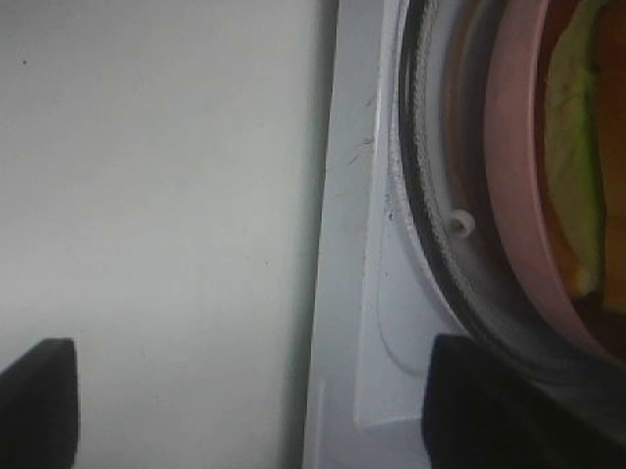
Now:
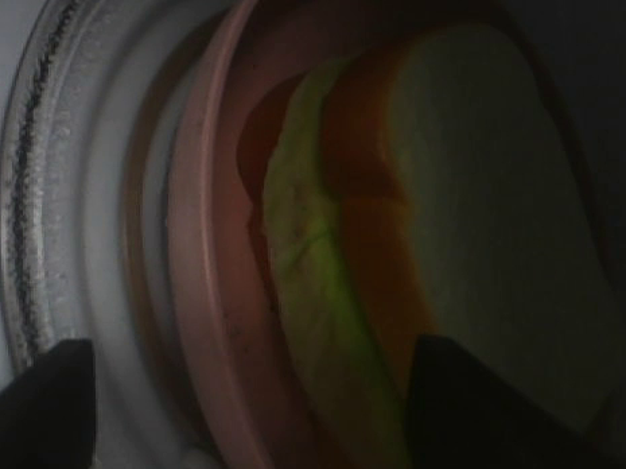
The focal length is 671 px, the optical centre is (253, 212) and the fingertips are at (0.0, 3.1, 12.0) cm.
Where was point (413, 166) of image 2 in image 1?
out of view
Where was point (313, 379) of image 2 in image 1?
[554, 182]
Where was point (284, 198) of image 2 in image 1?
[563, 64]
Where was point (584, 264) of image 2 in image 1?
out of view
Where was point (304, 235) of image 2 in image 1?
[570, 90]
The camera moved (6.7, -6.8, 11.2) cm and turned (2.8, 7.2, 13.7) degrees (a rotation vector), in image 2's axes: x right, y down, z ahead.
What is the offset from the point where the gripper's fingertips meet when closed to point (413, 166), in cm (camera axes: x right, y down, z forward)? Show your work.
In image 1: out of view, so can't triangulate
Estimated depth ~ 18.1 cm
Right of the camera = (x - centre x) * depth / focal length = (413 - 253) * 18.1 / 671 = 4.3 cm
Down from the camera = (y - centre y) * depth / focal length = (166 - 212) * 18.1 / 671 = -1.2 cm
Offset = (right, down, depth) - fingertips = (4.3, -1.2, 18.1) - (0.0, 3.1, 12.0) = (4.3, -4.3, 6.1) cm
Between the fingers? no
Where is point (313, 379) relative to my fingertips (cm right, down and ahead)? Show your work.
In image 1: (554, 182)
Lens distortion: small
Without the rotation = (554, 182) rotated by (-2.8, -7.2, -13.7) degrees = (447, 158)
Shift in y = 158 - 379 = -221 px
Pixels from centre = 158 - 212 = -54 px
Depth = (focal length * move down - pixels from centre * move ahead) / shift = (671 * (-6.8) - (-54) * 11.2) / (-221) = (-4562.8 - (-604.8)) / (-221) = -3958 / (-221) = 17.9 cm
Right of the camera = (x - centre x) * depth / focal length = (313 - 253) * 17.9 / 671 = 1.6 cm
Down from the camera = (y - centre y) * depth / focal length = (379 - 212) * 17.9 / 671 = 4.5 cm
Offset = (right, down, depth) - fingertips = (1.6, 4.5, 17.9) - (0.0, 3.1, 12.0) = (1.6, 1.4, 5.9) cm
Between the fingers? no
